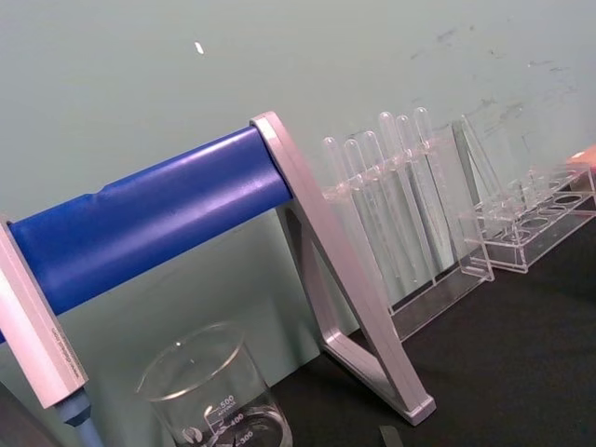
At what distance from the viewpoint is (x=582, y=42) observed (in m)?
0.52

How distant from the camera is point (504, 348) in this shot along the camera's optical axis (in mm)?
340

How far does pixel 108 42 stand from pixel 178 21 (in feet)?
0.20

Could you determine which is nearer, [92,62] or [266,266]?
[92,62]

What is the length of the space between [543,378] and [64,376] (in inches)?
13.96

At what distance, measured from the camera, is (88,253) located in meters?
0.24

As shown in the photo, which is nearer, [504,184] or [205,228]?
[205,228]

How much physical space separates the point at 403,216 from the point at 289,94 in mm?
201

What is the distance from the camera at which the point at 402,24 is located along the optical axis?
0.40 metres

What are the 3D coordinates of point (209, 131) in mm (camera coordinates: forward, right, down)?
(357, -87, -84)

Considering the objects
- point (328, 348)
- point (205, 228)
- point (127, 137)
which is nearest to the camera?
point (205, 228)

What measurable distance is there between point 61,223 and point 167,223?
0.06 metres

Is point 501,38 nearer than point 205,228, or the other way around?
point 205,228

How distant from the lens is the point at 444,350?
0.36 meters

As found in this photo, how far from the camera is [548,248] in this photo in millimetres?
443

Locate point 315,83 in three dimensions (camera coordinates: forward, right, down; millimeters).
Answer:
(384, 16, -141)

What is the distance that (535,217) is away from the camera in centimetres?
50.8

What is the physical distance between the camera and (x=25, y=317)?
203 millimetres

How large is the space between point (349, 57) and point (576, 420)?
375 mm

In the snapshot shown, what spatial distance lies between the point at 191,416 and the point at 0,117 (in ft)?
0.94

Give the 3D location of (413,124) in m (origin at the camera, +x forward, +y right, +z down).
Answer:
(0.430, 0.135, -0.110)

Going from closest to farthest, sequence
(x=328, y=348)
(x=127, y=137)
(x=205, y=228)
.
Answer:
1. (x=205, y=228)
2. (x=127, y=137)
3. (x=328, y=348)

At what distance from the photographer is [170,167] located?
0.861 ft
